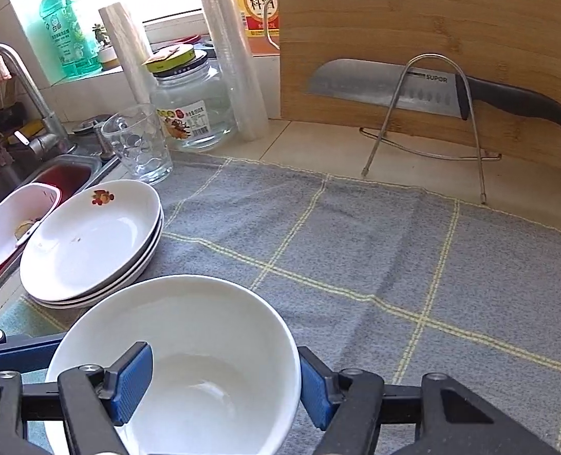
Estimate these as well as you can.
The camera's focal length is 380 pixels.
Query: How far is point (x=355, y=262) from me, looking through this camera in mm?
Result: 354
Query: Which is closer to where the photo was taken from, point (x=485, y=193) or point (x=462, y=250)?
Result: point (x=462, y=250)
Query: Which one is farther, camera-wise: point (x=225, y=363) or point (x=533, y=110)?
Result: point (x=533, y=110)
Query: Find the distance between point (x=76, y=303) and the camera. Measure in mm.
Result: 328
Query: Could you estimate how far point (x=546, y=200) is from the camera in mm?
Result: 375
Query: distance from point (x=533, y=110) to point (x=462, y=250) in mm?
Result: 166
